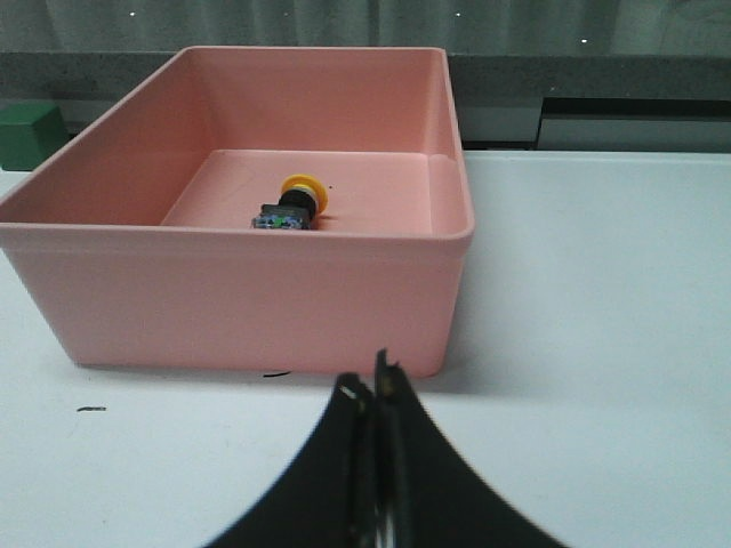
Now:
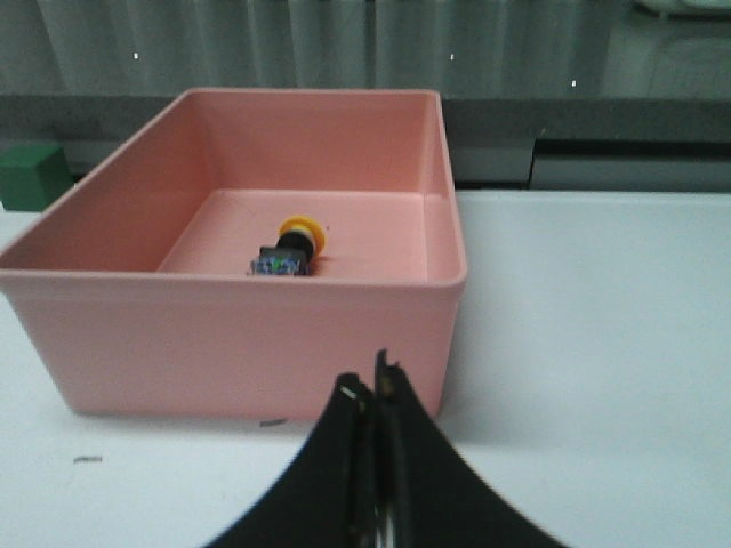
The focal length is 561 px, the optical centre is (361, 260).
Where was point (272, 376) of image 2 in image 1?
[275, 328]
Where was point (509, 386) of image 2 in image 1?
[515, 342]
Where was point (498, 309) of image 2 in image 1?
[504, 268]
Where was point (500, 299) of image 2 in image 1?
[506, 258]
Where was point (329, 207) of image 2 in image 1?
[332, 167]
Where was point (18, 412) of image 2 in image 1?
[19, 366]
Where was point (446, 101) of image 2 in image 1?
[452, 58]
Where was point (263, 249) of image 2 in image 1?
[265, 207]
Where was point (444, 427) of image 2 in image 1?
[449, 381]
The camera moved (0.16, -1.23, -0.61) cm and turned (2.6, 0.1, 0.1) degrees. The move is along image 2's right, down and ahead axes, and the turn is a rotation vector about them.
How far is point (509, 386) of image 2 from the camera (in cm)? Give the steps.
Match in image 1: (515, 342)
Lens distortion: small
Corrected for the turn = (515, 342) rotated by (-2.6, -0.1, -0.1) degrees = (515, 368)
Disparity in y = 368 - 386 = -18 px
Pixels from centre = 368 - 260 = 108 px
Depth = (focal length * move down - pixels from centre * move ahead) / disparity = (561 * (-1.23) - 108 * (-0.61)) / (-18) = (-690.03 - (-65.88)) / (-18) = -624.15 / (-18) = 34.7 cm
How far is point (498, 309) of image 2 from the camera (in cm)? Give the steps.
Match in image 1: (504, 268)
Lens distortion: small
Corrected for the turn = (504, 268) rotated by (-2.6, -0.1, -0.1) degrees = (503, 293)
Disparity in y = 293 - 309 = -16 px
Pixels from centre = 293 - 260 = 33 px
Depth = (focal length * move down - pixels from centre * move ahead) / disparity = (561 * (-1.23) - 33 * (-0.61)) / (-16) = (-690.03 - (-20.13)) / (-16) = -669.9 / (-16) = 41.9 cm
